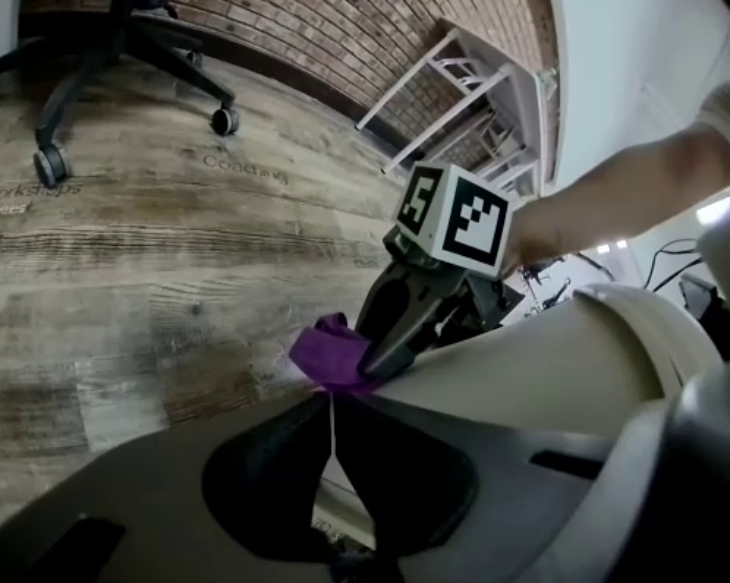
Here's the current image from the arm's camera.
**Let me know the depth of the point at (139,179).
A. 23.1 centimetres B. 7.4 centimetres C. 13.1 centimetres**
A

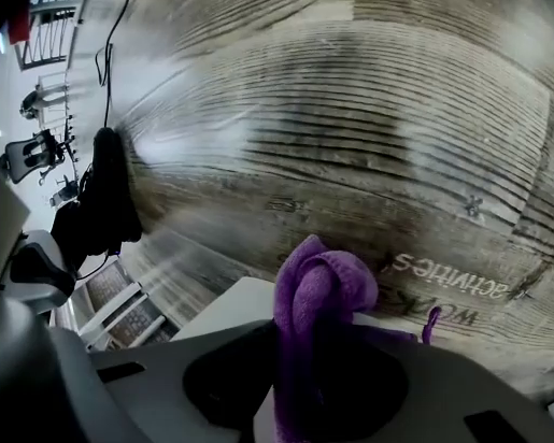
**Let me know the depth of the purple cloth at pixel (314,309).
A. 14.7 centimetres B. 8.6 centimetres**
B

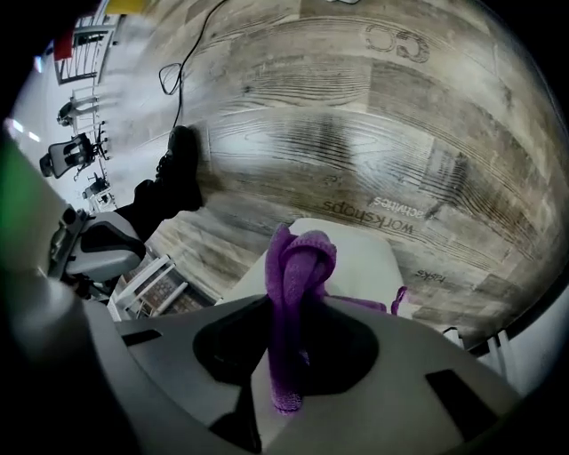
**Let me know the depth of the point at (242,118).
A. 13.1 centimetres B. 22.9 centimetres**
B

